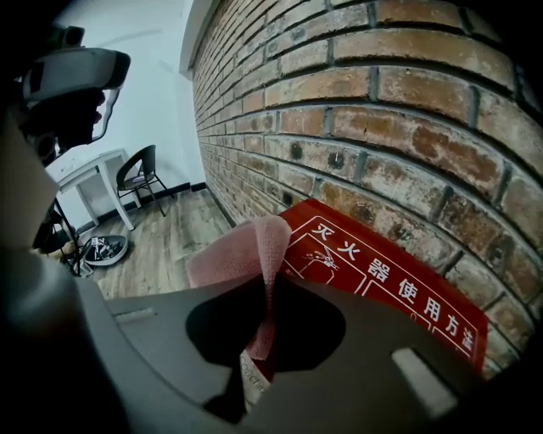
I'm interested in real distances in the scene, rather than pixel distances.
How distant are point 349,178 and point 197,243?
3.142ft

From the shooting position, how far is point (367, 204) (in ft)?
0.532

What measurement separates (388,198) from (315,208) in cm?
10.5

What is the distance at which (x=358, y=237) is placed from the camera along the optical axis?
0.140m

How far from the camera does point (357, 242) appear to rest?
5.32 inches

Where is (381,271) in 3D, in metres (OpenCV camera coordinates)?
(0.113, 0.061, 0.101)

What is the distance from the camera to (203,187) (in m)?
1.560

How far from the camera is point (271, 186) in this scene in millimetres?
356

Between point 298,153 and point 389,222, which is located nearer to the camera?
point 389,222

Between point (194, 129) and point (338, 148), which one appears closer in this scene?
point (338, 148)

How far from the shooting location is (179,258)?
0.708 metres

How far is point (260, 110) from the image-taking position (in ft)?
0.901

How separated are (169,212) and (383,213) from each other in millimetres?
1578

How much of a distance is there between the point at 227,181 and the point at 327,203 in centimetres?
61.3

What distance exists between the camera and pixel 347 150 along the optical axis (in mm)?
160

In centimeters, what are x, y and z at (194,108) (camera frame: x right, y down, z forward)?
(-82.5, -112.5, 102.5)

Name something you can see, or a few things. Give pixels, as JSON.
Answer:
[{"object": "pink cloth", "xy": [241, 253]}, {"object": "red fire extinguisher box", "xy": [386, 275]}]

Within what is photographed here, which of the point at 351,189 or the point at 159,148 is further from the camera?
the point at 159,148
